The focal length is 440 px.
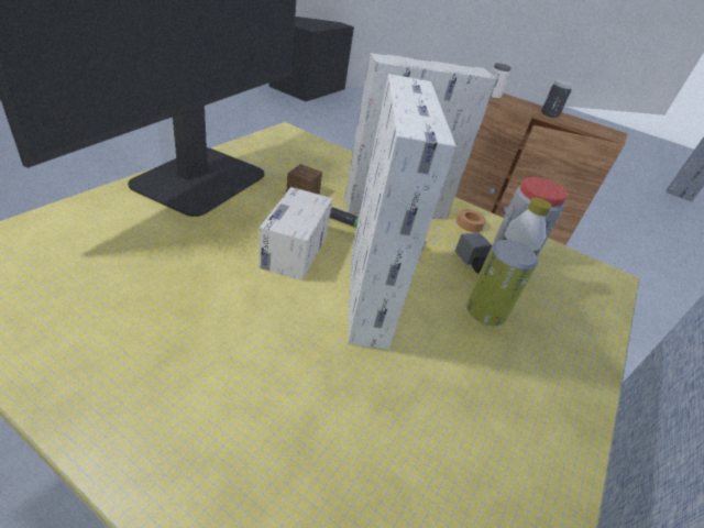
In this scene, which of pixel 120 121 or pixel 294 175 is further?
pixel 294 175

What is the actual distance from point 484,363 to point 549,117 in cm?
149.9

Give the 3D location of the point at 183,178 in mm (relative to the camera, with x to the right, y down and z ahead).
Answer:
(-322, -163, 834)

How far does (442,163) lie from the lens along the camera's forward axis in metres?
0.42

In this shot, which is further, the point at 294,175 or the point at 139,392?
the point at 294,175

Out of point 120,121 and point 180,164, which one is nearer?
point 120,121

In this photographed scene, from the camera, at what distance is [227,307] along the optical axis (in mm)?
612

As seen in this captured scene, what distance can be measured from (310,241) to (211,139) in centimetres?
228.1

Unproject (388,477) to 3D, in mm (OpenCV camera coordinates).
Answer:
(39, 227, 463)

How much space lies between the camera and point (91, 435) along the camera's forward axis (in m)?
0.45

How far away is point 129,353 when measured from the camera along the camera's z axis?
529mm

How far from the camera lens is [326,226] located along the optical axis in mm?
748

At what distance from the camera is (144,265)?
650mm

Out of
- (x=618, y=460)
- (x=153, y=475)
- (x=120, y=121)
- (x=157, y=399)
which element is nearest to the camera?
(x=153, y=475)

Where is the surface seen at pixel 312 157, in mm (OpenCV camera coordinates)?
(-91, -246, 1013)

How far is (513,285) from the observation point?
0.61 m

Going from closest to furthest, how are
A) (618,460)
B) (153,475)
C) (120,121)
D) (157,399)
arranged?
(153,475)
(157,399)
(120,121)
(618,460)

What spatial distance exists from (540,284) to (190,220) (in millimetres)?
623

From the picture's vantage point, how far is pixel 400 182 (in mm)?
439

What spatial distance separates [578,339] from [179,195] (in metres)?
0.71

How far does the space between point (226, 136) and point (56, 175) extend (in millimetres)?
959

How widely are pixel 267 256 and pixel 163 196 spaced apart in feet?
0.85

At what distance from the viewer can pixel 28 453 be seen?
112.6 centimetres
